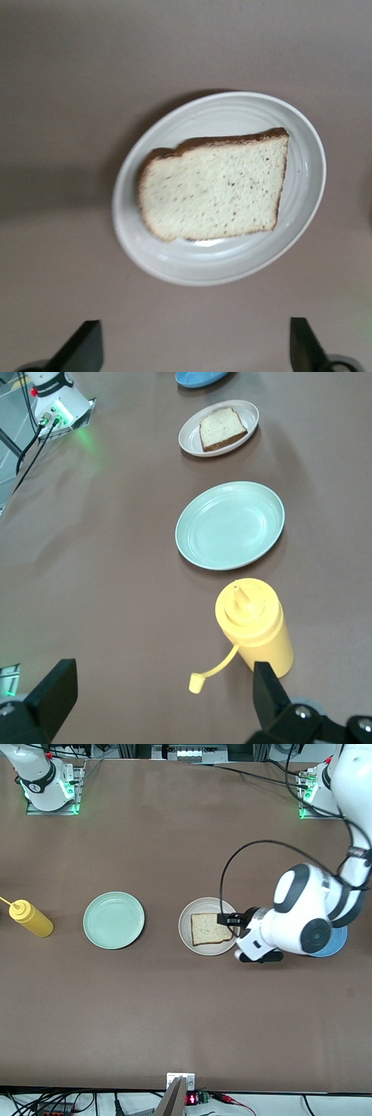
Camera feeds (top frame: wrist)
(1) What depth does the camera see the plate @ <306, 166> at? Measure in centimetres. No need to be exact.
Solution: 32 cm
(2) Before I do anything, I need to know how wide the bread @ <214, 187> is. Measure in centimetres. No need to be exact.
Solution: 14 cm
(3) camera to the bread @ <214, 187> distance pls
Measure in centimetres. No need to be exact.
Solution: 29 cm
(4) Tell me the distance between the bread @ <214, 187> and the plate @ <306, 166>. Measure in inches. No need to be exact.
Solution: 4 in
